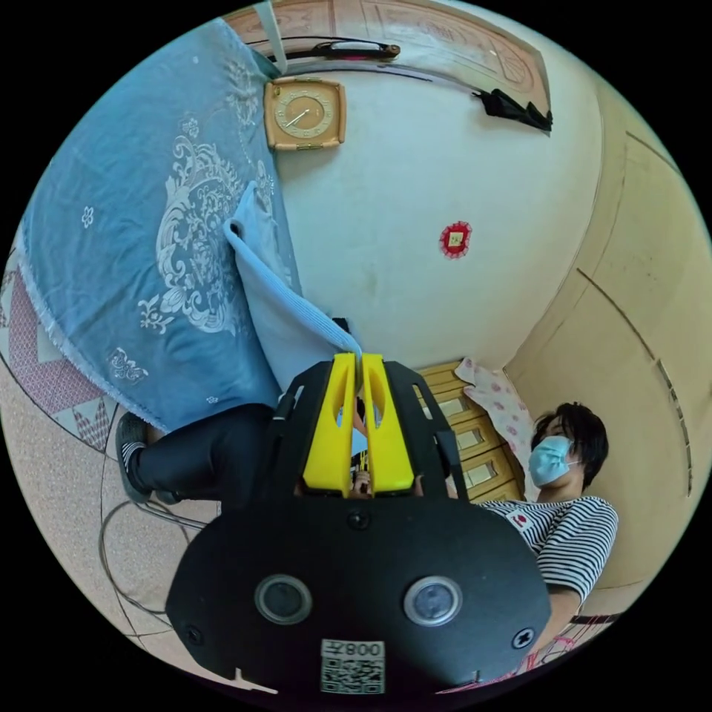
- How far are pixel x=503, y=305 and pixel x=474, y=330 from each other? [meters]
- approximately 0.55m
- Quick check: how far is pixel x=533, y=260 from pixel x=285, y=242? [meters]
- approximately 2.82m
- Is pixel x=533, y=260 nearer to the camera than pixel x=474, y=330, or the other way round?
- pixel x=533, y=260
- depth of pixel x=497, y=297
[meters]
- approximately 2.29m
- Need depth of pixel x=285, y=242 from the camera. [meters]
- approximately 1.22m
